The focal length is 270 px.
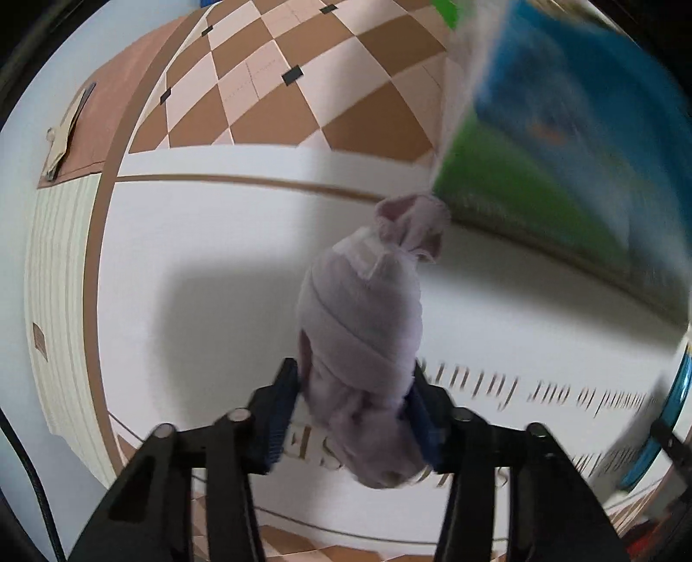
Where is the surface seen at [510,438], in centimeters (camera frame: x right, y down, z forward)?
(5.2, 4.7, 6.3)

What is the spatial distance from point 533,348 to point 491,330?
0.087ft

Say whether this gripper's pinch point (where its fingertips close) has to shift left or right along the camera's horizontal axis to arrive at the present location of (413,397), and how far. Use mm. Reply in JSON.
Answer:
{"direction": "right", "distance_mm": 23}

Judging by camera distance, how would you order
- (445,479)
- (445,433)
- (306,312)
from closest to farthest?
(445,433), (306,312), (445,479)

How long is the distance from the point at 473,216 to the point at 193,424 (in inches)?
7.35

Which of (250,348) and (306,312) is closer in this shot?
(306,312)

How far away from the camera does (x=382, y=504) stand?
0.371 feet

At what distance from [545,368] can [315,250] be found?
125 mm

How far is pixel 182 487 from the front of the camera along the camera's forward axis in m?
0.047

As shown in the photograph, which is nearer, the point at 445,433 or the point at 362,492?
the point at 445,433

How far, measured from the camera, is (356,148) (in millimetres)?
111

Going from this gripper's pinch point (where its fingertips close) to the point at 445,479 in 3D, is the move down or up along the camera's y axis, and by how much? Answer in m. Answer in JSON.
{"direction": "down", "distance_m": 0.066}

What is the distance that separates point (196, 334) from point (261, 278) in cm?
5.0

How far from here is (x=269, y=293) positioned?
0.117m

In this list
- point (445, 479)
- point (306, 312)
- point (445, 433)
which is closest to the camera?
point (445, 433)

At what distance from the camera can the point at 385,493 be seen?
0.113 metres

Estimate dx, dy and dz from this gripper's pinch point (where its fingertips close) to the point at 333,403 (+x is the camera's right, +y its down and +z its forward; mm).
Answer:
(-5, 4, -44)

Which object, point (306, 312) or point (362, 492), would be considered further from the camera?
point (362, 492)

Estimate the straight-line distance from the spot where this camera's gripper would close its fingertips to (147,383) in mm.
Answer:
134

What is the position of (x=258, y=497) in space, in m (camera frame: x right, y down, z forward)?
(-0.056, 0.130, 0.123)

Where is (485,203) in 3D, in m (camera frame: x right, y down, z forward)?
(0.050, -0.033, 0.085)

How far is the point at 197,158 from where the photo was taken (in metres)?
0.120

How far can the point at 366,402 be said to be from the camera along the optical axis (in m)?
0.085

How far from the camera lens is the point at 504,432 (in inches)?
2.63

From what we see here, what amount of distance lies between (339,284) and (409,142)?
0.266 ft

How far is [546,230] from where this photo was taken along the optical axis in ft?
0.271

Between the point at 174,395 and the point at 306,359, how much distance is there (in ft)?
0.340
